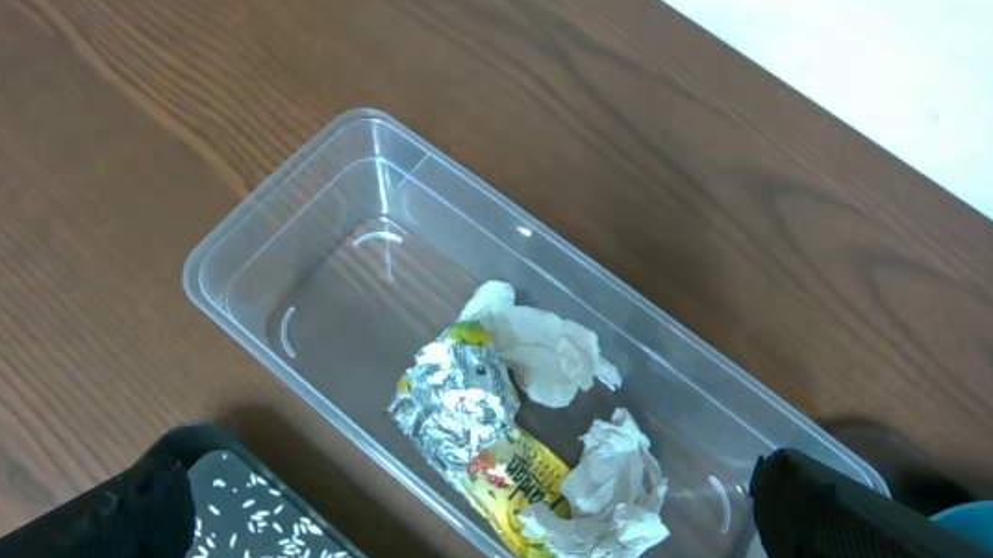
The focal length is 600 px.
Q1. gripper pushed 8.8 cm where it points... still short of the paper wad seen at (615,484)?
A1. yep

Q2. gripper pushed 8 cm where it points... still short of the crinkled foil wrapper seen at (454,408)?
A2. yep

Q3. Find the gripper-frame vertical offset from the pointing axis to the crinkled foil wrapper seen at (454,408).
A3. down by 13.1 cm

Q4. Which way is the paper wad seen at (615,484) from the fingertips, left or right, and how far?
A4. right by 7.8 cm

